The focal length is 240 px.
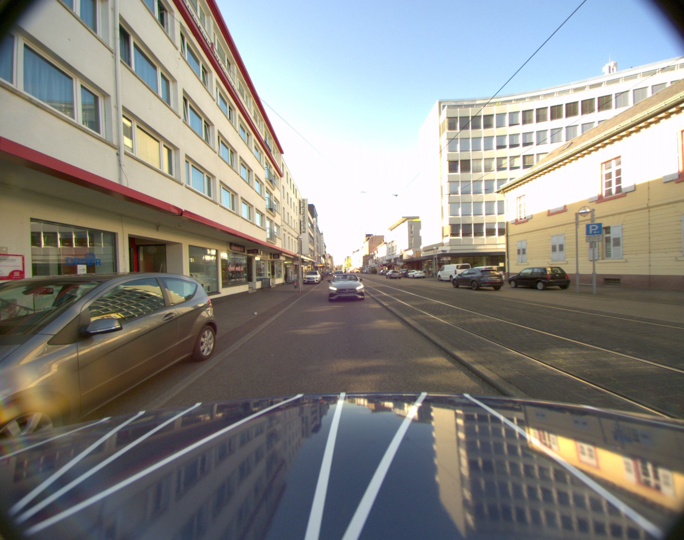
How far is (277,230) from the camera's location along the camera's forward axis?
27.1 metres

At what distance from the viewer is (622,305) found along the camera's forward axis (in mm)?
9544

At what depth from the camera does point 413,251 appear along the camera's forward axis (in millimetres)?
56280

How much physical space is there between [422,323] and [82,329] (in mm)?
6681

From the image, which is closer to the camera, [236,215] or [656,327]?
[656,327]

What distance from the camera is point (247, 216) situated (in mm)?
18143

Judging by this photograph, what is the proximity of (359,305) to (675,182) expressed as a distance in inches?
649

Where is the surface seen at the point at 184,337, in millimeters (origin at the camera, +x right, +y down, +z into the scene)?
(-2454, 1007, 3707)

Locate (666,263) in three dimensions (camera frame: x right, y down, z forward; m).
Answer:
(16.27, -0.45, 12.09)

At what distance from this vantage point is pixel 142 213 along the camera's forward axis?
6540 mm

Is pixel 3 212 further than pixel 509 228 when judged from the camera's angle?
No

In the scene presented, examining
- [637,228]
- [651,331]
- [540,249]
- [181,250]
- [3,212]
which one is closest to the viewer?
[3,212]

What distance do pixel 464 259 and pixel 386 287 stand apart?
2918cm

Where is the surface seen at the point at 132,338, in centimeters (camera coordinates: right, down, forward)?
(-245, 76, 278)

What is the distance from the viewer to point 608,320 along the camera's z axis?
6.69m

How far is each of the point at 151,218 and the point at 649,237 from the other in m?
22.7

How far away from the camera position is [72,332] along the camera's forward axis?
235 cm

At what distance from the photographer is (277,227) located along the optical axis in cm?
2715

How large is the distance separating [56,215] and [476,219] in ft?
134

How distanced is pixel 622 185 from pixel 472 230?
74.2 ft

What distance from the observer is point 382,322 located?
7.55 meters

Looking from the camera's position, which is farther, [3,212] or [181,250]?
[181,250]

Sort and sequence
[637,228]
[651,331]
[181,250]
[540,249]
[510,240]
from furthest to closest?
[510,240] > [540,249] > [637,228] > [181,250] > [651,331]
